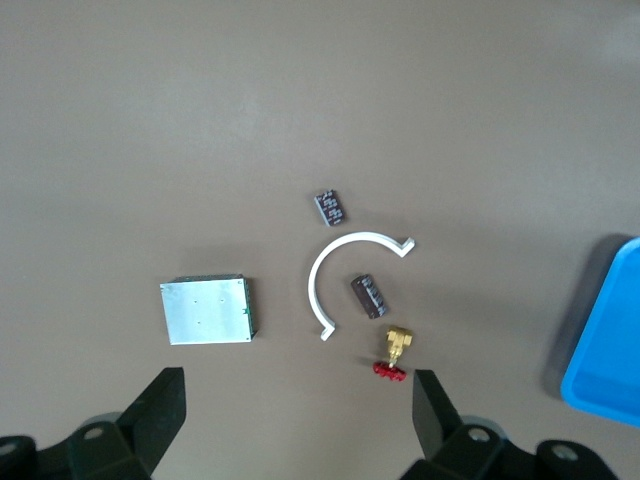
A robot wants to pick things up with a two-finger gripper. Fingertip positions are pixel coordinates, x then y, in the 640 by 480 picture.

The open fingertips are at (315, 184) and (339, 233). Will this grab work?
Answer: Yes

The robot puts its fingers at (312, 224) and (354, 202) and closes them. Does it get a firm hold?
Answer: Yes

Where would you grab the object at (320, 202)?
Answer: [[315, 214], [345, 200]]

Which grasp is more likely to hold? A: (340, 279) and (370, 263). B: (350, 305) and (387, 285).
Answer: B

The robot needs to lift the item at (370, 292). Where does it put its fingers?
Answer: [[353, 301], [383, 286]]

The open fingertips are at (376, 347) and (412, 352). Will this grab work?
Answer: Yes

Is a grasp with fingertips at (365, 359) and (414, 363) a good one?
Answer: Yes

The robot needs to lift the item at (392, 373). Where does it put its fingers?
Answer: [[380, 347], [407, 352]]

